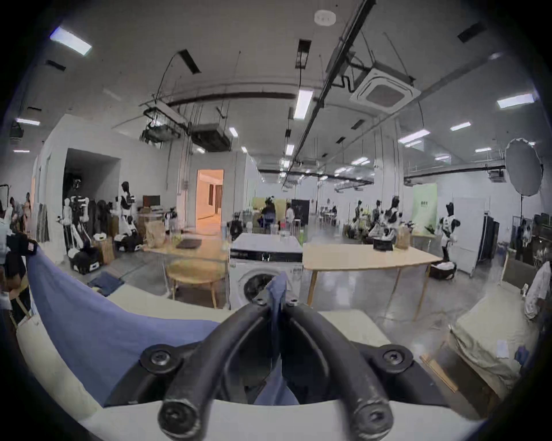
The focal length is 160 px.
Is point x=293, y=283 nearer than 7 ft to the camera or not? Return a boolean.
=> True
Say the depth of point x=371, y=120. Give it in feet. Reply in plain English.
=> Maybe 18.3 ft.
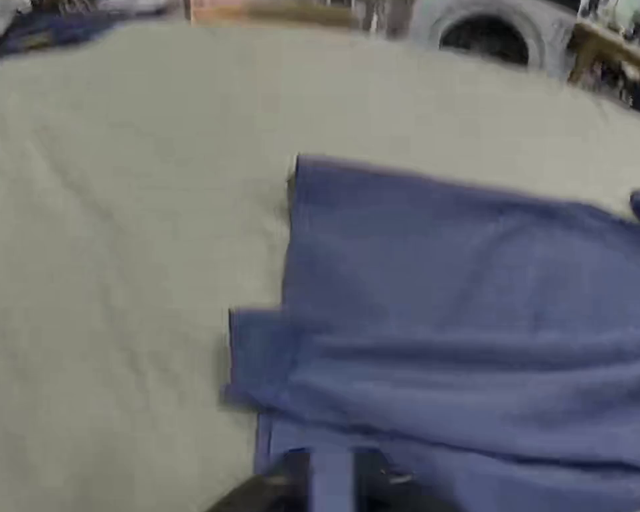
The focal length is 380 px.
Is point x=536, y=2 nearer than 6.7 ft to the camera or not? Return a boolean.
=> True
Say the depth of point x=359, y=105. Give it in feet. Reply in plain English.
=> Maybe 1.5 ft.
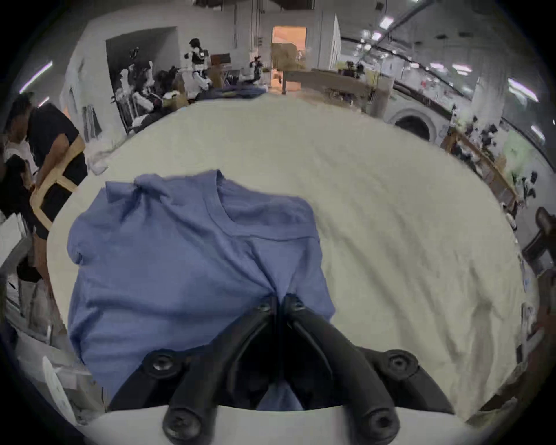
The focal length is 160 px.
Is point x=338, y=147 nearer than 0.75 ft to the camera or not? Return a boolean.
=> False
Say the depth of point x=321, y=197. Give it in feet. Reply in plain English.
=> Maybe 0.7 ft.
